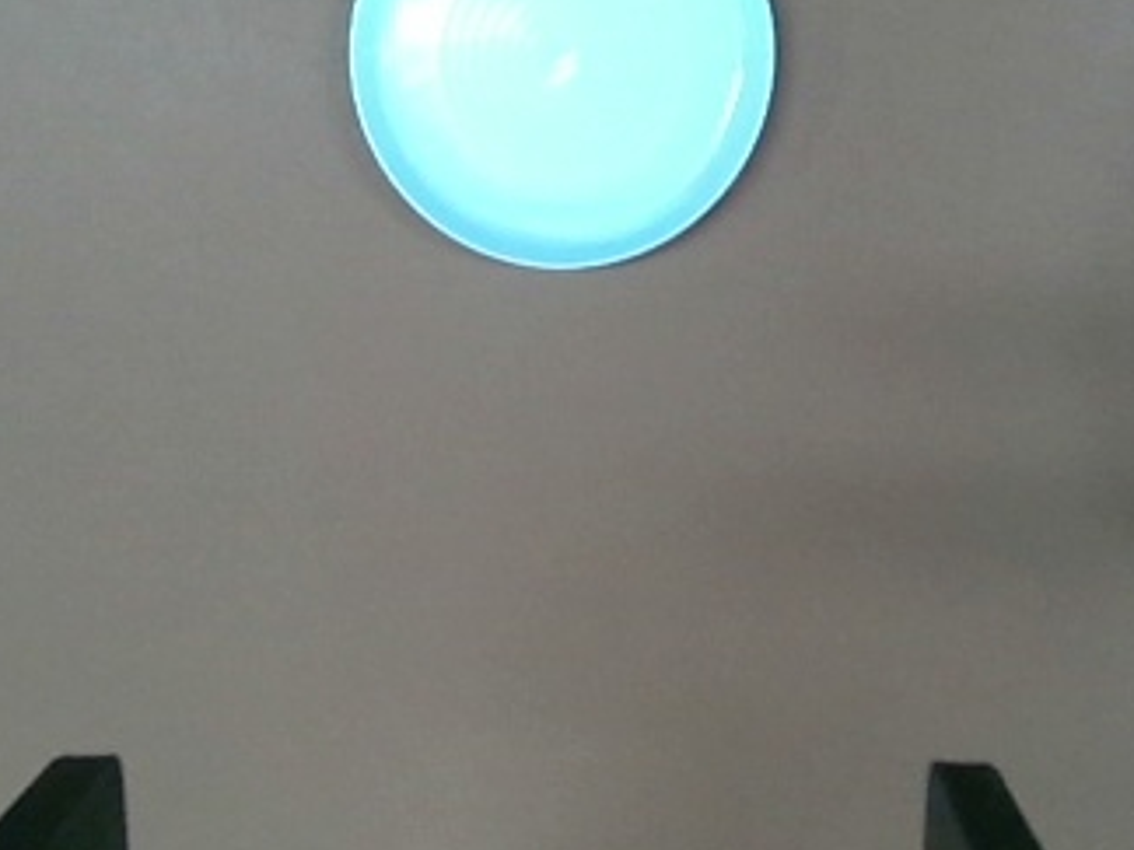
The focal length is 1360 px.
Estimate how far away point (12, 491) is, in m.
0.643
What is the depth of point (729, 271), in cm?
61.9
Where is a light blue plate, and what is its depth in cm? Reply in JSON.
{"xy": [561, 57], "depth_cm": 60.5}
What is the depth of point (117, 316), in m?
0.630
